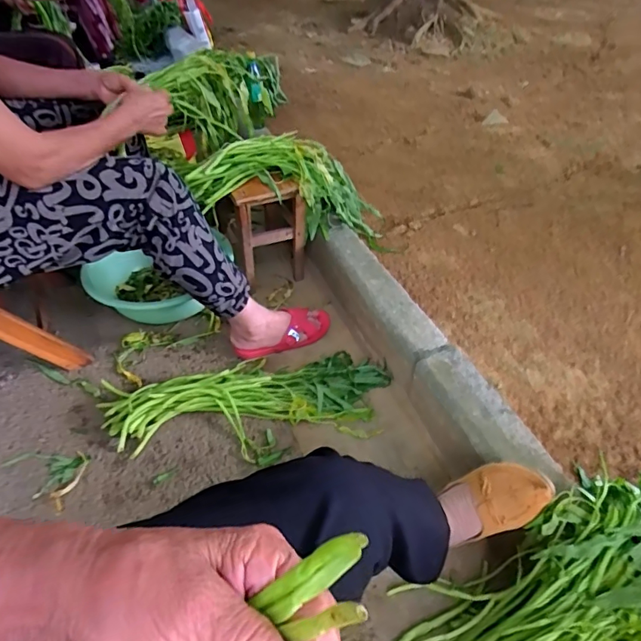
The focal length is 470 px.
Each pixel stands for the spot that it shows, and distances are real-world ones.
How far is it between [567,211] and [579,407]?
29.66 inches

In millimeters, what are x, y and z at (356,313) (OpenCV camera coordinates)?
(86, -16, 1116)

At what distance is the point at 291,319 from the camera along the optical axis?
1.07 metres

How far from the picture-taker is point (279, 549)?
0.22m

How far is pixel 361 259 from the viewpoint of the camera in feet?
3.70

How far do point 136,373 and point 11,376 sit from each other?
0.26 meters

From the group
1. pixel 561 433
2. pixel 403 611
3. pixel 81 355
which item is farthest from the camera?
pixel 81 355

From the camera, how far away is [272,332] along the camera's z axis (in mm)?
1053

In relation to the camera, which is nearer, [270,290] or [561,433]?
[561,433]

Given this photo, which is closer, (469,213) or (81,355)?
(81,355)

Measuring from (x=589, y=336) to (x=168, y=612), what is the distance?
1065mm

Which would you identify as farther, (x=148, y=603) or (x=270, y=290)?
(x=270, y=290)

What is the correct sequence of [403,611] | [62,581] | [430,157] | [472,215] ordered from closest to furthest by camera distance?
[62,581]
[403,611]
[472,215]
[430,157]

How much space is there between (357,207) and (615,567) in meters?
0.96

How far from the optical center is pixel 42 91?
93.5cm

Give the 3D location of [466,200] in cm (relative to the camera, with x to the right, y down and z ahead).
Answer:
(45.3, -37.1, 144.9)

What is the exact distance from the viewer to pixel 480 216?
1.38 m

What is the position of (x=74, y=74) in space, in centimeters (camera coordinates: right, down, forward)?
(-49.4, -49.4, 93.7)

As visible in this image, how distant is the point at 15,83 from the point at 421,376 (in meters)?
0.96

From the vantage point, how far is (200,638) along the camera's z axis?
0.600 feet

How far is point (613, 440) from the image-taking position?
2.768ft

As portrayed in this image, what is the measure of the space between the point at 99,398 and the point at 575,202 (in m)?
1.45

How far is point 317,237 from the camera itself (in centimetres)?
117.3
